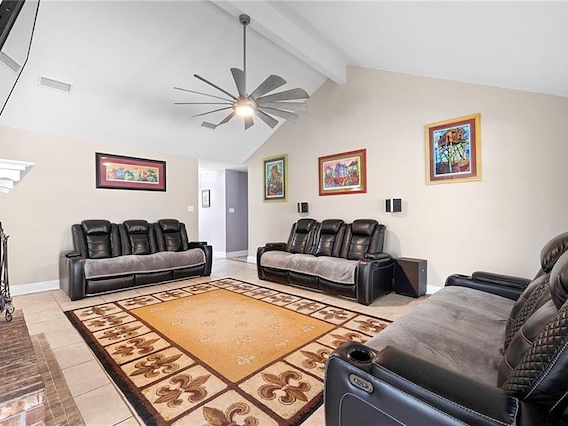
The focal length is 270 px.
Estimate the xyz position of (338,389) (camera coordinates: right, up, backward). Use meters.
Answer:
(0.22, -0.71, -1.09)

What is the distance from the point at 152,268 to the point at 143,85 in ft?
9.42

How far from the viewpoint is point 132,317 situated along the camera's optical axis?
316 centimetres

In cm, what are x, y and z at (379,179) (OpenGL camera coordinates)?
(161, 56, -452)

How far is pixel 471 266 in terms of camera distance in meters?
3.66

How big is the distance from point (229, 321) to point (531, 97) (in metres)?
4.40

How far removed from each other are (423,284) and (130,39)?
514 cm

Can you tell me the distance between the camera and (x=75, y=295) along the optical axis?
3.79 meters

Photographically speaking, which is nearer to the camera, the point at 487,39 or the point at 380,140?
the point at 487,39

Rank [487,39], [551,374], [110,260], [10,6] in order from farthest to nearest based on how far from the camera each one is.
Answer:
[110,260] > [487,39] > [10,6] > [551,374]

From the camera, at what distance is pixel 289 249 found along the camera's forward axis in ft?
16.9

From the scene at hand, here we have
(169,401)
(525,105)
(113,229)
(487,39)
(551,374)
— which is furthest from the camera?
(113,229)

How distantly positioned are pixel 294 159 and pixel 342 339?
4.04 meters

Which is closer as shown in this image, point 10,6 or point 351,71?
point 10,6

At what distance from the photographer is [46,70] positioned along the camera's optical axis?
359cm

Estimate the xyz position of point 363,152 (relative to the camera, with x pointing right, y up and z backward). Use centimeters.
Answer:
(139, 106, -472)

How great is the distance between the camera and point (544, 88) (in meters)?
2.90

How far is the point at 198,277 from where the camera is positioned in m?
5.14

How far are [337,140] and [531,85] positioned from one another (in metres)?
2.77

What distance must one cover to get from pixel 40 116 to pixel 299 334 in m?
4.92

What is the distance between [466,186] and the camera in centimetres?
369

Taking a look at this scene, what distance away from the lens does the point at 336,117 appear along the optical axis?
512 cm

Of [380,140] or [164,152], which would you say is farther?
[164,152]
